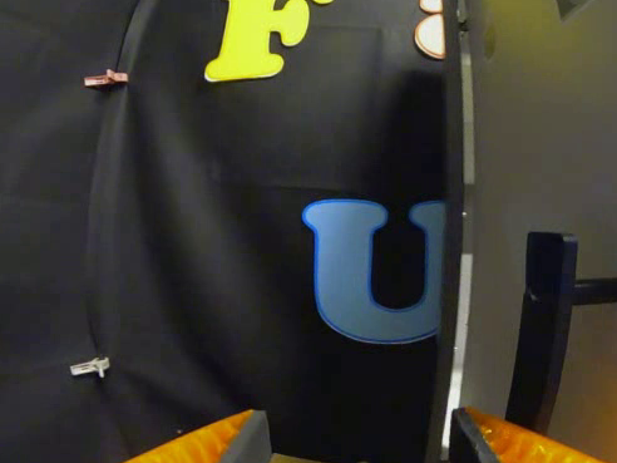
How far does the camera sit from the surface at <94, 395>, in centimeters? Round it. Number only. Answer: 75
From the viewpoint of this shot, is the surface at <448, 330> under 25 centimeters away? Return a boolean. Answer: false
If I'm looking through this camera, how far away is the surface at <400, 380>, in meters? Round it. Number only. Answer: 0.75
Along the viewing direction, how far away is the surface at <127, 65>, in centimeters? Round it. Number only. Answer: 84
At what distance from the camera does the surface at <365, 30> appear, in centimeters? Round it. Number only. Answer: 76
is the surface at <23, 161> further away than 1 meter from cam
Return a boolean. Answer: false
